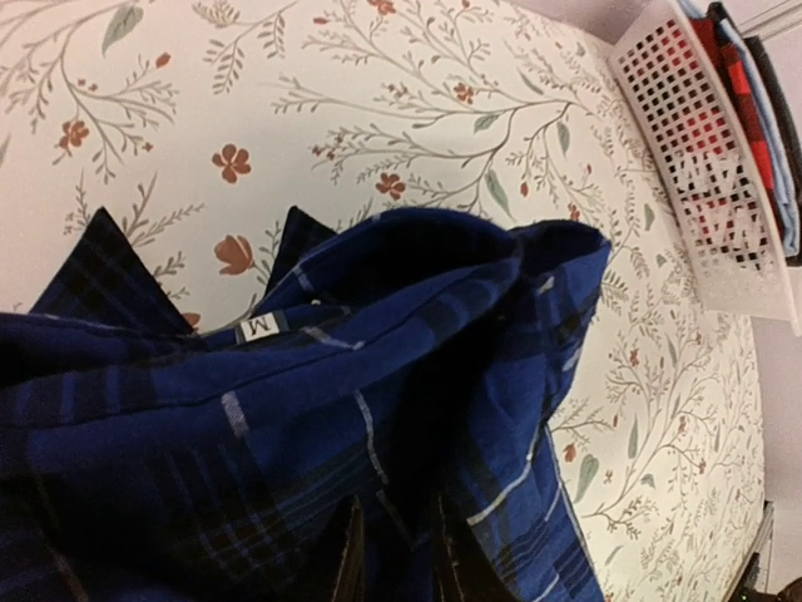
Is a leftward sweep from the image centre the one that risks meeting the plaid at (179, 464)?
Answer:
yes
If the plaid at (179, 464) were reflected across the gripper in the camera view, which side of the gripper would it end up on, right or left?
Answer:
right
